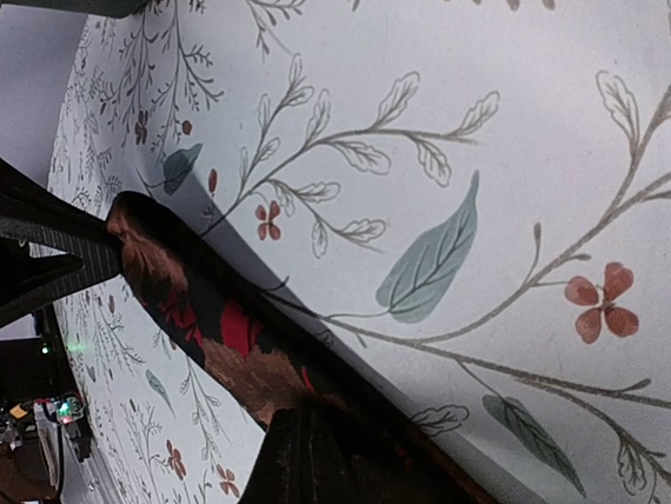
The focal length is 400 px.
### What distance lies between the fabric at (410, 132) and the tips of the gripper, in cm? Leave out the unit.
7.5

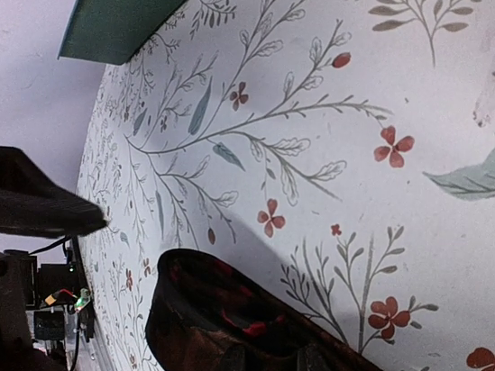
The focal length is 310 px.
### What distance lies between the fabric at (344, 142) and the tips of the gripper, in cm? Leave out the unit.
7.5

